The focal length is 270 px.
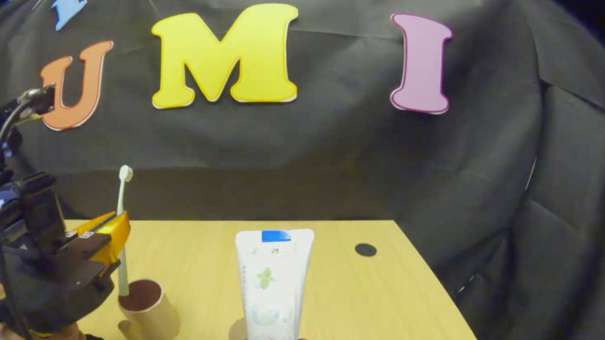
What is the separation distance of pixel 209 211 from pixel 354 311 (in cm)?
47.1

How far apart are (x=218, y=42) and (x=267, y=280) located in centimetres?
63.5

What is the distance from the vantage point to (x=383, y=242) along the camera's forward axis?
0.61m

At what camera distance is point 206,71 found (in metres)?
0.57

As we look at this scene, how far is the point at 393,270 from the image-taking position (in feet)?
1.65

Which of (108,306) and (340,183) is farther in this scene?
(340,183)

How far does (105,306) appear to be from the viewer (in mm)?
306

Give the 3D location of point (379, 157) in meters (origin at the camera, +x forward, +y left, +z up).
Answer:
(0.642, -0.191, 0.041)

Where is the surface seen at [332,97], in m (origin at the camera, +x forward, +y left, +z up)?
(0.588, -0.071, 0.193)

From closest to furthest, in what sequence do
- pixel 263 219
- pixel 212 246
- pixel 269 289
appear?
pixel 269 289 < pixel 212 246 < pixel 263 219

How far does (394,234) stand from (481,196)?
322mm

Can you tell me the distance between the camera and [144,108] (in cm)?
58.0

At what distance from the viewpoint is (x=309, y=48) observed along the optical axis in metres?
0.56

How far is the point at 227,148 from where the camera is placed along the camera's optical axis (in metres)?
0.62

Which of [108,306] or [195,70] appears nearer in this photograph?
[108,306]

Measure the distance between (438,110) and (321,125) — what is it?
0.984 ft

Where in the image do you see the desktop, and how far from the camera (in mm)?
[408, 333], 324 mm

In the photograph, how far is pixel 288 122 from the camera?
0.61 m
